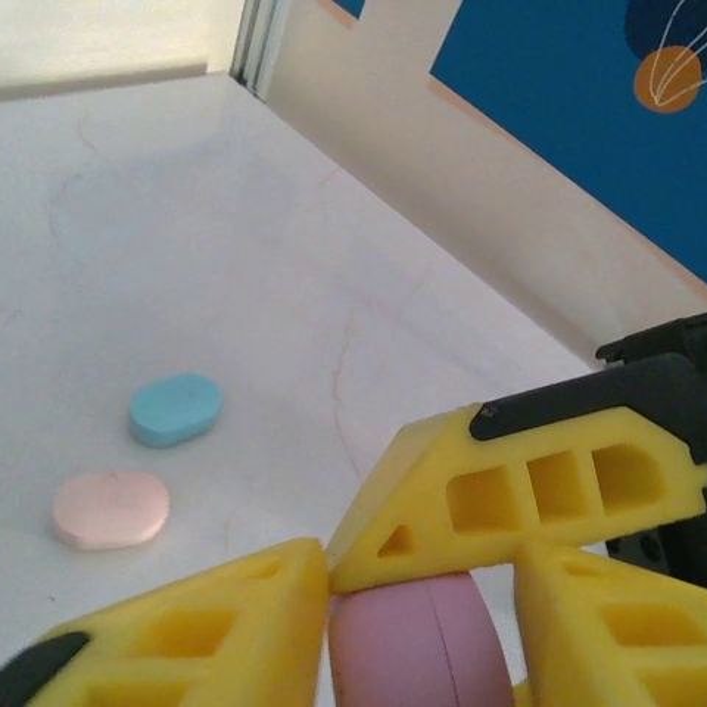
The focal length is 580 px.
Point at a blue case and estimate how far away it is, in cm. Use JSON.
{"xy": [177, 408], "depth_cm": 38.2}
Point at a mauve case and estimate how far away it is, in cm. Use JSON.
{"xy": [420, 648], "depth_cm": 8.4}
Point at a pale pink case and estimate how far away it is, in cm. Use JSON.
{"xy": [112, 507], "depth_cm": 33.3}
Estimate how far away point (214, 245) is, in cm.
52.5
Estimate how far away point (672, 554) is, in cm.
13.0
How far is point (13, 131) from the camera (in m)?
0.510
